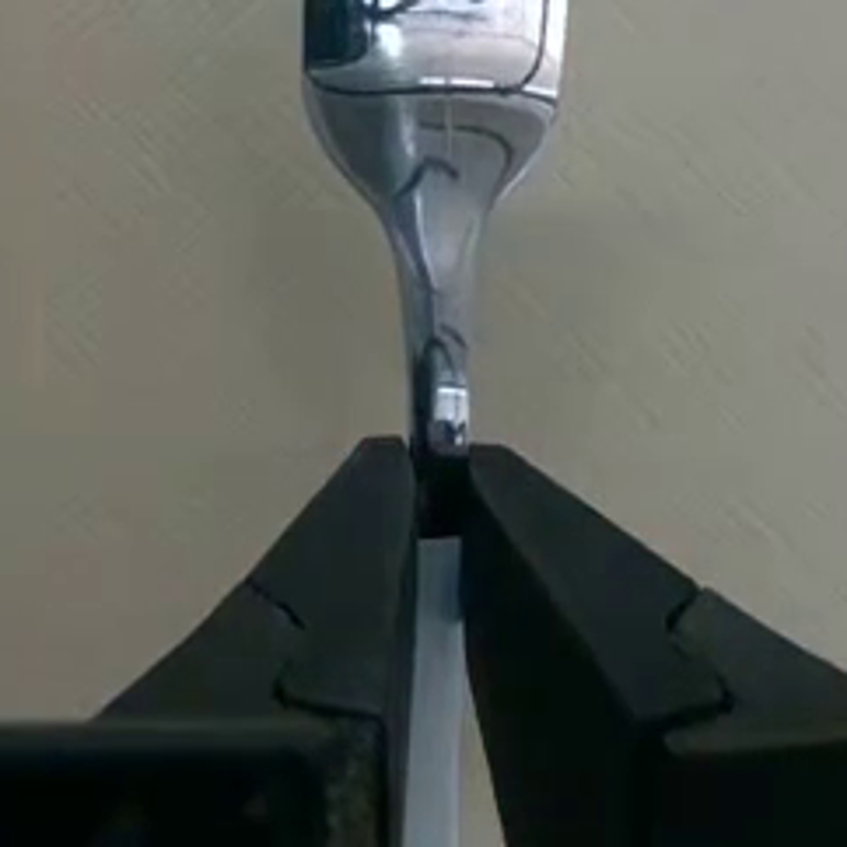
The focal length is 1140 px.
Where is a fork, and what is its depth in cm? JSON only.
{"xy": [432, 33], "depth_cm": 10.5}
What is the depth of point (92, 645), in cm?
14.0
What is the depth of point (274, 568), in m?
0.077
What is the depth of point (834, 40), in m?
0.152
